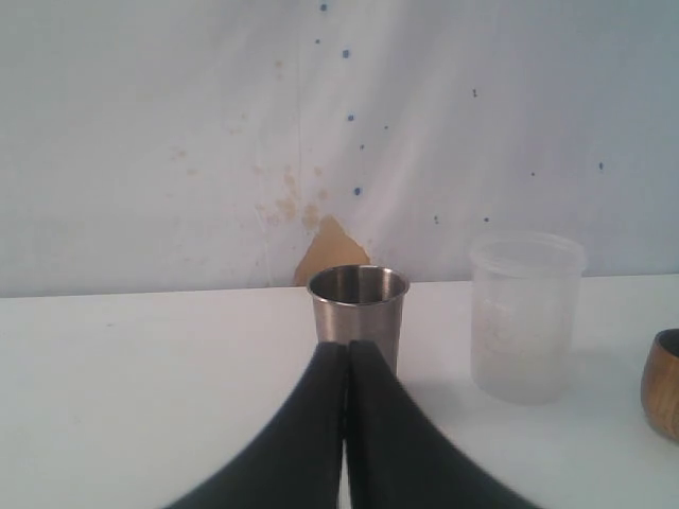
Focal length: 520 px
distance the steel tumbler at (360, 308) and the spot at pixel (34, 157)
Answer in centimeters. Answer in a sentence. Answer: The actual distance between the steel tumbler at (360, 308) and the spot at pixel (34, 157) is close to 52.0 cm.
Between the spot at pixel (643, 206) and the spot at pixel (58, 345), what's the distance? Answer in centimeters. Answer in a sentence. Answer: distance from the spot at pixel (643, 206) to the spot at pixel (58, 345) is roughly 76.2 cm
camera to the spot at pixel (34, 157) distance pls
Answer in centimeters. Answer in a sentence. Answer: The camera depth at the spot at pixel (34, 157) is 68.2 cm.
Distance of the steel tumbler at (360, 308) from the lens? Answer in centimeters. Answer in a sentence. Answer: From where the picture was taken, the steel tumbler at (360, 308) is about 40.1 cm away.
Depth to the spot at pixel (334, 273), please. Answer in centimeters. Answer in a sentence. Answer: In camera coordinates, the spot at pixel (334, 273) has a depth of 48.2 cm.
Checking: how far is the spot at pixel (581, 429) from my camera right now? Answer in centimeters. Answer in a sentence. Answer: The camera is separated from the spot at pixel (581, 429) by 43.3 cm.
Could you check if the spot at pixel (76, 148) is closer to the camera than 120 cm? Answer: Yes
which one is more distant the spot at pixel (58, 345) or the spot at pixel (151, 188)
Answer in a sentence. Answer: For the spot at pixel (58, 345) versus the spot at pixel (151, 188), the deeper object is the spot at pixel (151, 188).
